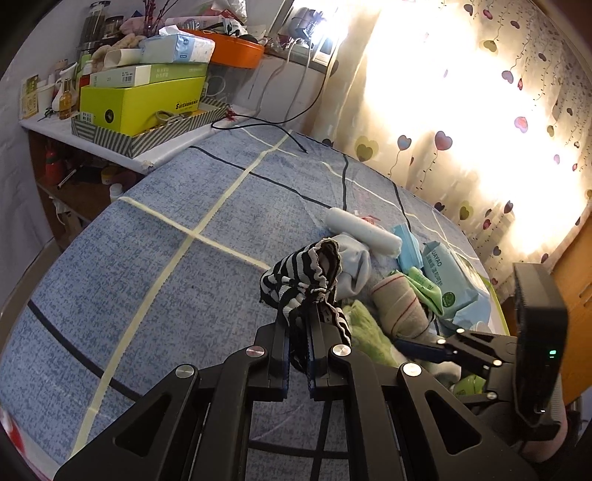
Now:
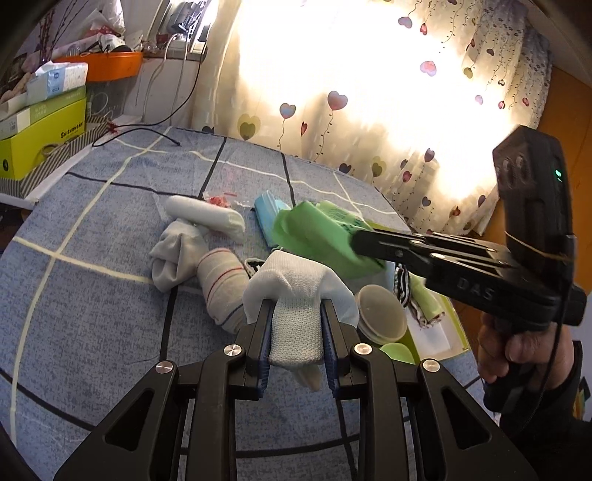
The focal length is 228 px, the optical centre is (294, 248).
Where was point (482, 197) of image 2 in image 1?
[545, 255]
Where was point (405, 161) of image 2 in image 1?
[490, 210]
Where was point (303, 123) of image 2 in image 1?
[412, 157]
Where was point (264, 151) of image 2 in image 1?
[379, 177]
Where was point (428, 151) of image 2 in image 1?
[508, 203]
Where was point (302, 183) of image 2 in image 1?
[414, 217]
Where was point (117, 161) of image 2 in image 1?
[252, 152]
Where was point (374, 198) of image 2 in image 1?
[462, 241]
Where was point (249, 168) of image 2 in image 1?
[372, 192]
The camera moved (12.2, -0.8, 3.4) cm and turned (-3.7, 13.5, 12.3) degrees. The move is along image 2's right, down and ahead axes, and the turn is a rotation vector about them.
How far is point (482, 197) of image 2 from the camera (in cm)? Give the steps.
Match in image 1: (545, 255)
Lens distortion: too large to triangulate
Estimated depth ≈ 74.6 cm
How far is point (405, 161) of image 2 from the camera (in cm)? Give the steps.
Match in image 1: (490, 210)
Lens distortion: too large to triangulate
Estimated depth ≈ 69.9 cm
